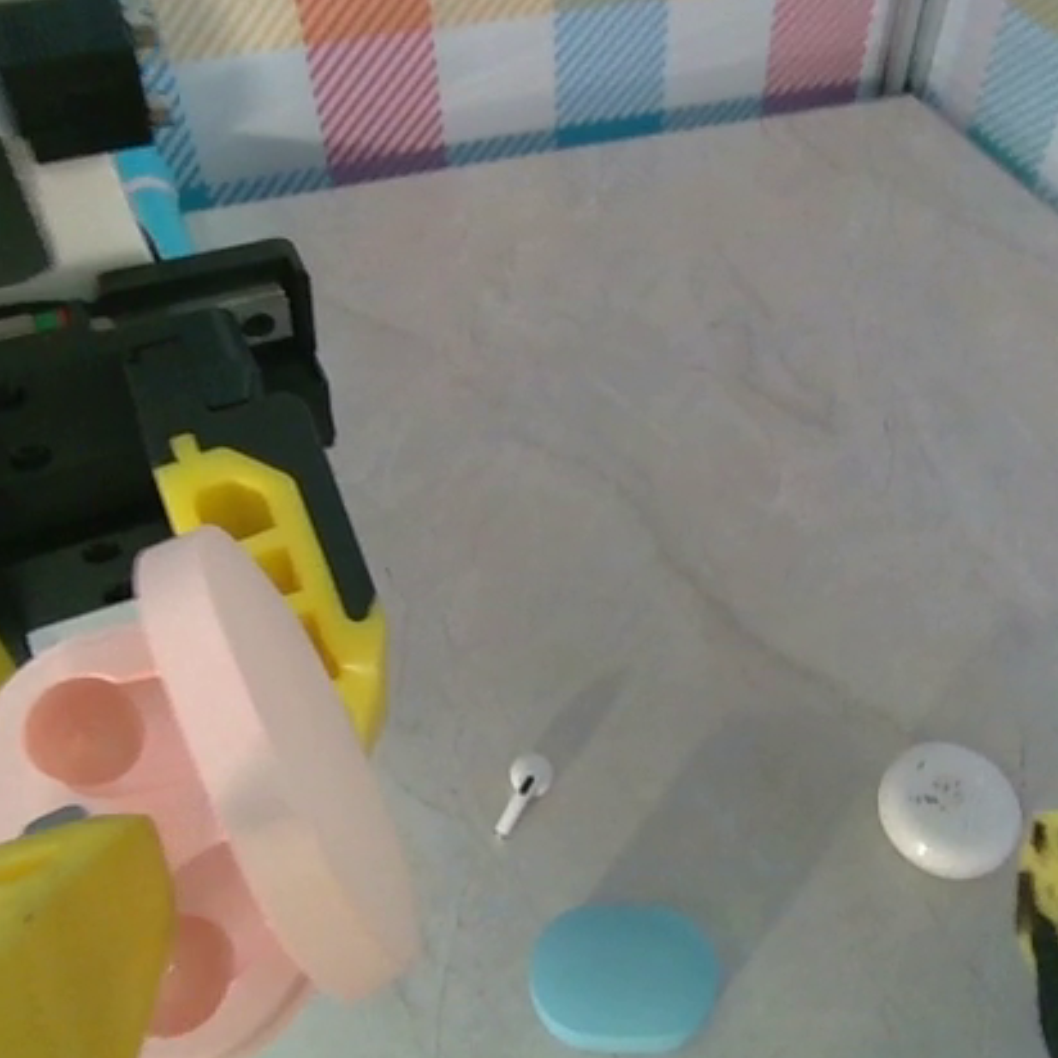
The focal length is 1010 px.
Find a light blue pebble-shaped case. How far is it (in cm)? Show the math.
Position in the image: (627, 974)
Endpoints: (530, 979), (720, 979)
Size in pixels = 720 - 530 = 190 px
True size: about 5.9 cm
Distance from the camera = focal length * true size / size in pixels = 1010 * 5.9 / 190 = 31.4 cm
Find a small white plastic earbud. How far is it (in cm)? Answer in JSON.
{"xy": [530, 774], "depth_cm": 37.5}
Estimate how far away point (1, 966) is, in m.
0.069
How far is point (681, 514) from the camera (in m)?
0.481
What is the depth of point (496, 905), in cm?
35.4
